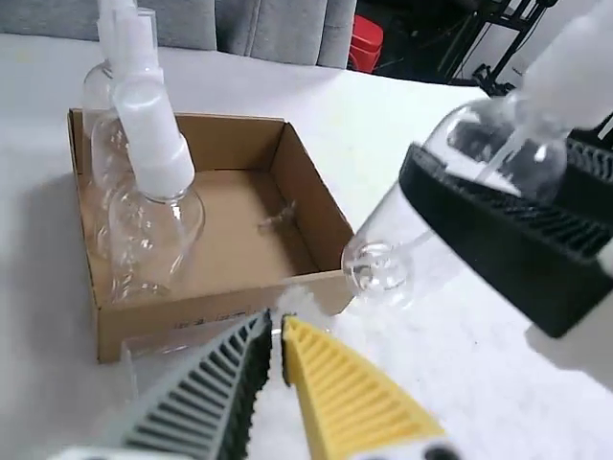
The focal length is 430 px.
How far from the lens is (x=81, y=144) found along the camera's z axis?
0.278 meters

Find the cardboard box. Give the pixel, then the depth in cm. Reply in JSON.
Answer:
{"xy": [231, 244], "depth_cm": 30.3}

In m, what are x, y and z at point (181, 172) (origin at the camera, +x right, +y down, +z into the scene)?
(-0.050, -0.023, 0.171)

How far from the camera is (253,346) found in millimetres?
110

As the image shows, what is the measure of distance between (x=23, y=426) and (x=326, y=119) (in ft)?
1.211

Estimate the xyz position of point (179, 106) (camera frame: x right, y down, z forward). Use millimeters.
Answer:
(-118, -113, 397)

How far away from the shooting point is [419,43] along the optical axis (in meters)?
1.719

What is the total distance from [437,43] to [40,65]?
1.572 meters

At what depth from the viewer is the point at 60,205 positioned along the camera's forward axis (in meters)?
0.285

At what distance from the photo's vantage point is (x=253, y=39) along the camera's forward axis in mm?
499

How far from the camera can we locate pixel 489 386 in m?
0.295

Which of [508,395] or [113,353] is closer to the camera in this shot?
[113,353]

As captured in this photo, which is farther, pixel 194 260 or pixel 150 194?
pixel 194 260

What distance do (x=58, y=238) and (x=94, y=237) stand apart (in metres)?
0.021

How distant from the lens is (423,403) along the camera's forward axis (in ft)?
0.886

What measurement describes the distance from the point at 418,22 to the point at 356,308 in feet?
5.508

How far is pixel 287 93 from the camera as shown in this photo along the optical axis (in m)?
0.472
